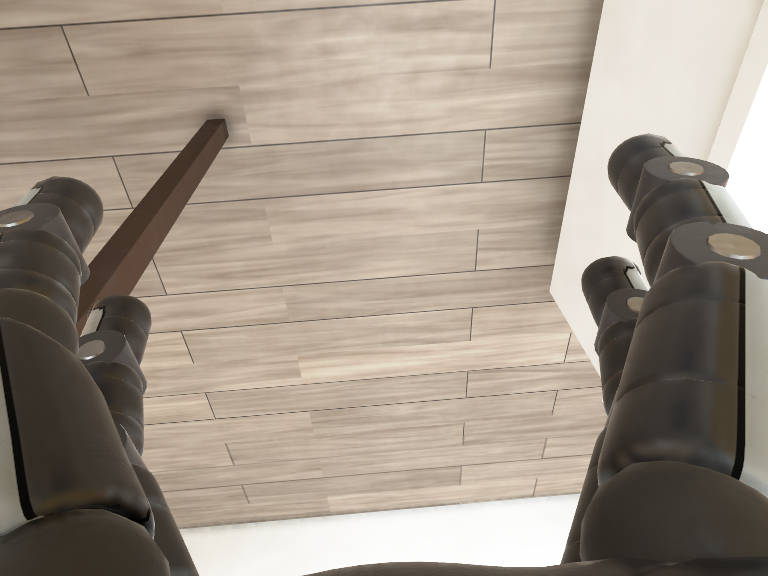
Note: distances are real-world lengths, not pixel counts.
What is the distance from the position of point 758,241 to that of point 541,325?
1447 mm

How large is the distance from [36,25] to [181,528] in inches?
72.80

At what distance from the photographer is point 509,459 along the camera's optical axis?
6.058ft

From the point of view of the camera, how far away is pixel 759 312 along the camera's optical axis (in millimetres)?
62

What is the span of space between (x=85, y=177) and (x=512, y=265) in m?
1.084

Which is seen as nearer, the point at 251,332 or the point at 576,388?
the point at 251,332

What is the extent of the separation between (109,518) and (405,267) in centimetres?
125.9

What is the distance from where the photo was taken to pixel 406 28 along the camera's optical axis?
0.965 metres

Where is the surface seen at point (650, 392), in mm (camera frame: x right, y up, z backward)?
(31, -12, -55)

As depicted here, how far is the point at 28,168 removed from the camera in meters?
1.080

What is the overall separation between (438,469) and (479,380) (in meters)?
0.497

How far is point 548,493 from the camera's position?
200.5cm

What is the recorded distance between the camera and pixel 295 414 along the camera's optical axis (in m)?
1.617

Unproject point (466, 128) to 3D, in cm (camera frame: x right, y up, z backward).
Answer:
(18.9, 36.5, -109.1)

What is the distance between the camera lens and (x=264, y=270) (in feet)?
4.190

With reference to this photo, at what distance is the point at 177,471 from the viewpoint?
5.765 feet

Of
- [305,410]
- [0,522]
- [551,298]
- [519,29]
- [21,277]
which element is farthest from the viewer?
[305,410]

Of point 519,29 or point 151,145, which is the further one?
point 151,145

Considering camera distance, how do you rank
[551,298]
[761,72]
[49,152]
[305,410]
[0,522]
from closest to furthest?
[0,522]
[761,72]
[49,152]
[551,298]
[305,410]

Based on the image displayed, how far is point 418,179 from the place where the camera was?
115.5cm

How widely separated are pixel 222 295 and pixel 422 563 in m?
1.351

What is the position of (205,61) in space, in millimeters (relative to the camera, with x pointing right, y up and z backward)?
(-366, 464, -977)

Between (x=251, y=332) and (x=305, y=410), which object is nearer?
(x=251, y=332)
